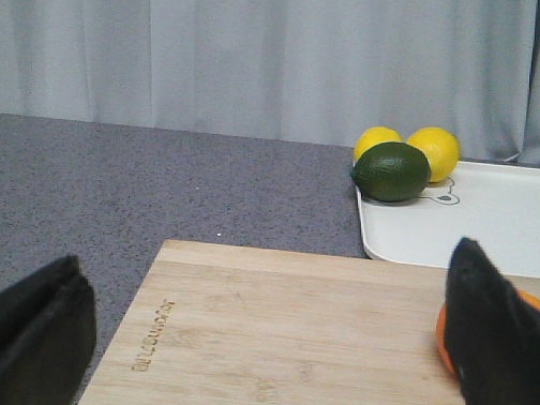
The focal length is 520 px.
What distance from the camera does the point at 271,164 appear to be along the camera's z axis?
0.682 m

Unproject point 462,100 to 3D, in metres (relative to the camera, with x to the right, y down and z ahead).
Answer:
(0.265, -0.141, 0.715)

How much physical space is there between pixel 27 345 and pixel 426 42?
688 millimetres

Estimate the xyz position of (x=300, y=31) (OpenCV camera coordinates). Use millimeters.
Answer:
(40, -226, 687)

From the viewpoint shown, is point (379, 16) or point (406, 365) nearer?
point (406, 365)

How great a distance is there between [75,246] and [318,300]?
229mm

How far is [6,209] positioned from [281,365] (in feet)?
1.137

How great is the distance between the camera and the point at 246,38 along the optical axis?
0.697 metres

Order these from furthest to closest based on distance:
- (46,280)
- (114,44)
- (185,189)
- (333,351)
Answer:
(114,44), (185,189), (333,351), (46,280)

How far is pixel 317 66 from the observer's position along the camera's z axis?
70.8 centimetres

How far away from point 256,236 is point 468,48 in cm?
39.7

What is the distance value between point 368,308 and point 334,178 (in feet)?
0.907

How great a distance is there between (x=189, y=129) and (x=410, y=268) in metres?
0.428

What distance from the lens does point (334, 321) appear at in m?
0.382

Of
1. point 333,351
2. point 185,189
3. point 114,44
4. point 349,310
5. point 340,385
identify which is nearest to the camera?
point 340,385

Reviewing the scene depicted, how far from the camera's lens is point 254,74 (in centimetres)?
71.9

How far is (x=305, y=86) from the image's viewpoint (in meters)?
0.723

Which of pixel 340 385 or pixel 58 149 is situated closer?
pixel 340 385

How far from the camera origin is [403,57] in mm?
693

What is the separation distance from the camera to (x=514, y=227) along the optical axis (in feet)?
1.835

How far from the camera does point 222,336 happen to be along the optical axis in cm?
36.3

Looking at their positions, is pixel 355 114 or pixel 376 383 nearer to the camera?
pixel 376 383

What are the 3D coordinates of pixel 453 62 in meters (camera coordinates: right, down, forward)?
(0.245, -0.186, 0.691)
